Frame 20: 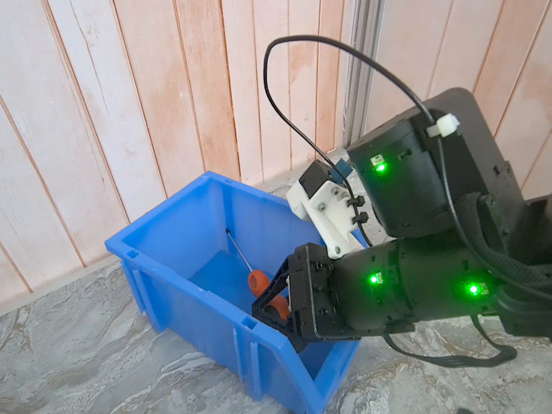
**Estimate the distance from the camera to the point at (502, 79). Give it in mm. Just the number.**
521

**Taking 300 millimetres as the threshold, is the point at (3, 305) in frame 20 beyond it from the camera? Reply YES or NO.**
YES

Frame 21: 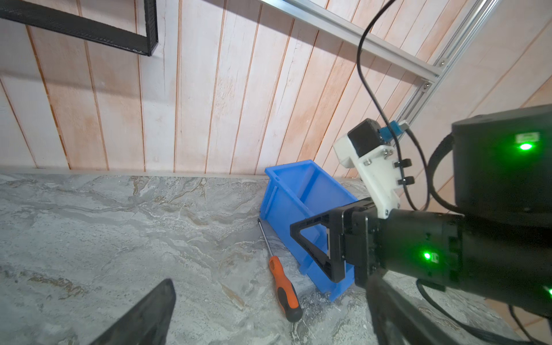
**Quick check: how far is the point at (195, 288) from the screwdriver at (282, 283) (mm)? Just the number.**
136

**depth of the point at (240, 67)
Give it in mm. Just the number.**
426

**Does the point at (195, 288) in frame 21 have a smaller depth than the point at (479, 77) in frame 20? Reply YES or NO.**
YES

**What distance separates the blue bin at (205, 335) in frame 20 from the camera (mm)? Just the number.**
322

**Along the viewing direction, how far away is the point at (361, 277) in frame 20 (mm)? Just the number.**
237

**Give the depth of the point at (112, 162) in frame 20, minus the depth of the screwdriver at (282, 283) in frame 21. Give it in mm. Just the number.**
151

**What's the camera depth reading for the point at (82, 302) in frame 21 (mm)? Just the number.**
248

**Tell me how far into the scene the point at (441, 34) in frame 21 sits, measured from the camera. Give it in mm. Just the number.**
547

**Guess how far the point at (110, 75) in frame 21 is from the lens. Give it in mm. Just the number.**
357

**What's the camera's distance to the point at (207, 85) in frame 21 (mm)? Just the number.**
423

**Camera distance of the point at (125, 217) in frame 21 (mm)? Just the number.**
352

